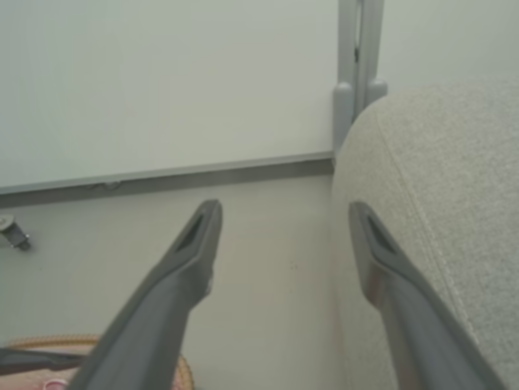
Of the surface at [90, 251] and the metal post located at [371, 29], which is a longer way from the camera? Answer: The surface at [90, 251]
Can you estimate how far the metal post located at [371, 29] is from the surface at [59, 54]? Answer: Approximately 56.8 centimetres
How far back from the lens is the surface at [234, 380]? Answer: Approximately 46.1 centimetres
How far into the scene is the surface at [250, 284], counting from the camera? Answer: Approximately 57.3 centimetres
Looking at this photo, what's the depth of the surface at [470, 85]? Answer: Approximately 30.2 centimetres
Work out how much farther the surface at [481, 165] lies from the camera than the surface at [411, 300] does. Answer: Approximately 14.5 centimetres
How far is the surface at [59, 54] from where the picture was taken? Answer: Approximately 57.9 centimetres
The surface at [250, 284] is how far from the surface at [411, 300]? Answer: Approximately 52.2 centimetres
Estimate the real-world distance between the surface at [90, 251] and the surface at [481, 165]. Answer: Approximately 71.5 centimetres
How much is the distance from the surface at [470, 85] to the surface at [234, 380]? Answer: Approximately 47.3 centimetres
